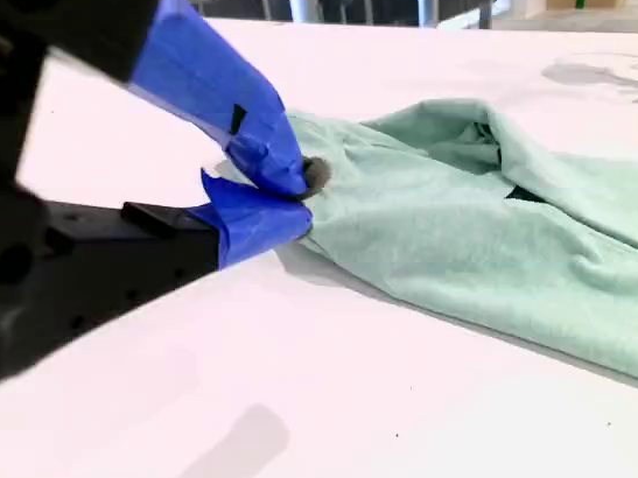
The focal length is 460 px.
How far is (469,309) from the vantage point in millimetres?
121

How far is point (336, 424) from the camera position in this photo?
101 mm

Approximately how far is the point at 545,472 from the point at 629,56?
0.331 m

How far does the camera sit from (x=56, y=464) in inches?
4.07

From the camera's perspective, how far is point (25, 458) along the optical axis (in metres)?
0.106

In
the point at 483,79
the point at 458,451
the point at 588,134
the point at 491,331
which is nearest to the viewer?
the point at 458,451

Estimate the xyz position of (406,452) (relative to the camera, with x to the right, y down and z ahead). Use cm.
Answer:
(1.8, 4.4, 9.4)

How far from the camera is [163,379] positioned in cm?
12.0

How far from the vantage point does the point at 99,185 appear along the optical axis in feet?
0.770

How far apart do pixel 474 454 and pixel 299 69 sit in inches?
14.59

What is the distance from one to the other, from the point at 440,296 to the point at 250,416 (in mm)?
58

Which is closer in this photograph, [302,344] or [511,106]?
[302,344]

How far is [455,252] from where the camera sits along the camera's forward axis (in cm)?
13.0

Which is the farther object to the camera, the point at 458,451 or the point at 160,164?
the point at 160,164

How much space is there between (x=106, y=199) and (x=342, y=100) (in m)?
0.163

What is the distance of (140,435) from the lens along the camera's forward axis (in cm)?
10.7

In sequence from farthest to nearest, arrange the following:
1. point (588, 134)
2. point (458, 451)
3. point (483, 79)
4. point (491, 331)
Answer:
point (483, 79) → point (588, 134) → point (491, 331) → point (458, 451)

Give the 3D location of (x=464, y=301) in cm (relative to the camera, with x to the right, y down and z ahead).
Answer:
(3.9, 1.7, 12.2)

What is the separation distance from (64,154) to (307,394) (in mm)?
252

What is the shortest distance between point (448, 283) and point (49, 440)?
0.107 metres

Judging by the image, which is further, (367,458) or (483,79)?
(483,79)

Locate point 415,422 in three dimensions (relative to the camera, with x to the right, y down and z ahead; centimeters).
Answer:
(2.1, 4.0, 9.9)

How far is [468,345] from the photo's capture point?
11.5cm
